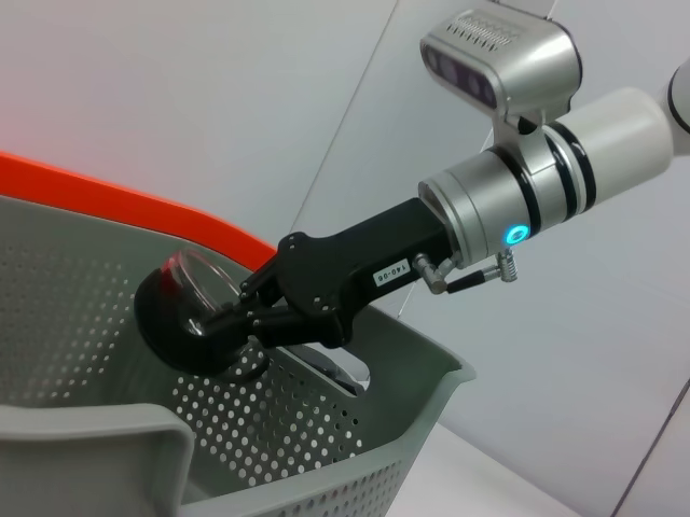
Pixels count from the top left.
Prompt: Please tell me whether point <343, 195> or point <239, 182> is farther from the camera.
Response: Point <343, 195>

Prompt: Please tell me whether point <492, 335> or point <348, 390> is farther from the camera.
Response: Point <492, 335>

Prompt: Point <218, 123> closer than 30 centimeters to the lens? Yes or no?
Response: No

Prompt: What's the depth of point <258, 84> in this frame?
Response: 55.3 centimeters

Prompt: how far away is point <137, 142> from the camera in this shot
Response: 48.1 centimeters

